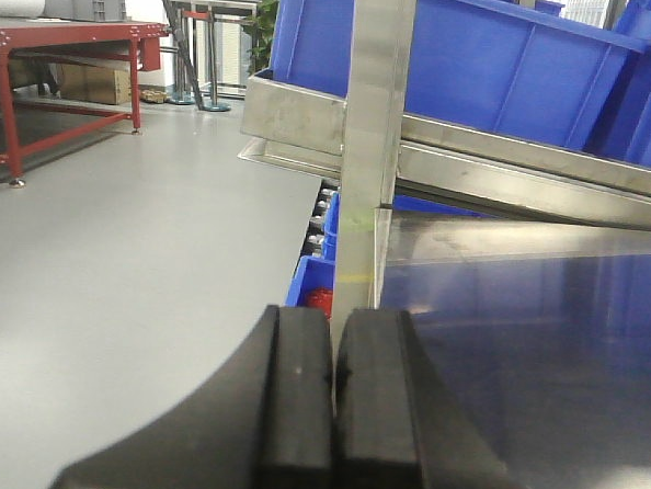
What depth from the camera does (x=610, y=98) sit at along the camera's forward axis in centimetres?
76.2

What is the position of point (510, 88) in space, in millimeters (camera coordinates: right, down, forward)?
(242, -206, 712)

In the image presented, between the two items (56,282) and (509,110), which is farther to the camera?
(56,282)

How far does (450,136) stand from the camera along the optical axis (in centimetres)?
65.0

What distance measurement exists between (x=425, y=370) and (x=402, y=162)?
559 mm

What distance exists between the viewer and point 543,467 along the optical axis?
279 millimetres

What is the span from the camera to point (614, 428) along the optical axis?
0.313 metres

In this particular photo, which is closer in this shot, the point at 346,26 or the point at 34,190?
the point at 346,26

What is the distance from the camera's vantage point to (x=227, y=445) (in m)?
0.070

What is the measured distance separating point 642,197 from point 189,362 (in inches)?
41.89

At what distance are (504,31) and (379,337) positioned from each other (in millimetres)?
683

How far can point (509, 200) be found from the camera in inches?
25.35

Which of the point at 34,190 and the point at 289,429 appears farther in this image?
the point at 34,190

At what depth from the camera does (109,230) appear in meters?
2.053

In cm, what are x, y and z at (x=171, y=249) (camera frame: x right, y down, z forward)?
(-54.9, 1.7, 193.4)

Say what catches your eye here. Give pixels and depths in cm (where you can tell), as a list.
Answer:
- red table (48, 53)
- steel rack post (372, 151): 61.1 cm

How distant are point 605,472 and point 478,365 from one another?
3.58 inches

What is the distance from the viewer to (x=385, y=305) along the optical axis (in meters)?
0.432
